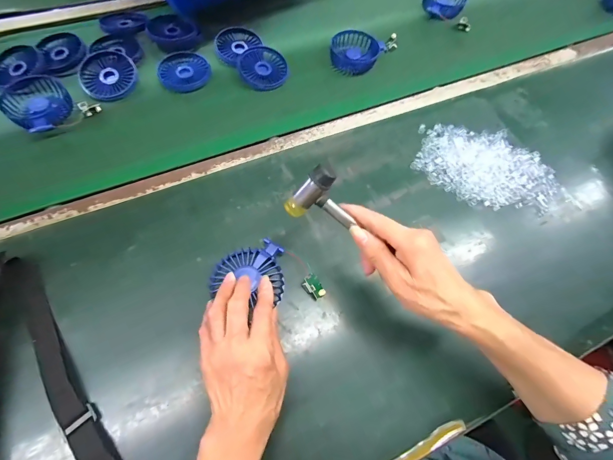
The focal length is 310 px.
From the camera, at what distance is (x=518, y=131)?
53.4cm

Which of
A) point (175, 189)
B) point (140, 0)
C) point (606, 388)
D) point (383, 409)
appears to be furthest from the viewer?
point (140, 0)

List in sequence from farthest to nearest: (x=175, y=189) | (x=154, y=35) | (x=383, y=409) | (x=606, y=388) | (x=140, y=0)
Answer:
1. (x=140, y=0)
2. (x=154, y=35)
3. (x=175, y=189)
4. (x=383, y=409)
5. (x=606, y=388)

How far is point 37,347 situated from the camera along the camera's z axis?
1.062 feet

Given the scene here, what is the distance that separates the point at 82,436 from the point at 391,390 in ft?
1.044

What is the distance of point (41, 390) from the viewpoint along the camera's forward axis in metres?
0.312

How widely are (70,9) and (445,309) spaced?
80.4 cm

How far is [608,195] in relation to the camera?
48.8 centimetres

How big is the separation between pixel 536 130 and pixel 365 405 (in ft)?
1.737

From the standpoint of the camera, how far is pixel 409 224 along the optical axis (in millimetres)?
437

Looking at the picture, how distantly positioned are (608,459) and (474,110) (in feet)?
1.546

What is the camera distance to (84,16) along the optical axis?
557 mm

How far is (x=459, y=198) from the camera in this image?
46.2 cm

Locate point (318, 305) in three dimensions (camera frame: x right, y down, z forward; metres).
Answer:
(0.014, 0.092, 0.382)

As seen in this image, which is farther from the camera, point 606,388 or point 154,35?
point 154,35

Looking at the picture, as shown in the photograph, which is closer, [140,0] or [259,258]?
[259,258]

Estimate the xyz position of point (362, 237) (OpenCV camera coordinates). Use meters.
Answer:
(0.054, 0.007, 0.302)

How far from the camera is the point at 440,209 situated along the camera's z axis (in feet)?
1.480

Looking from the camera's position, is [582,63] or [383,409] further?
[582,63]

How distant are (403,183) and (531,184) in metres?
0.197

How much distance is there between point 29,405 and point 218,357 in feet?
0.652

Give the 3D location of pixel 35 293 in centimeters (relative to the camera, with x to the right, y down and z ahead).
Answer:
(-31.1, 7.3, 34.9)

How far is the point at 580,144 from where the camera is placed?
551mm
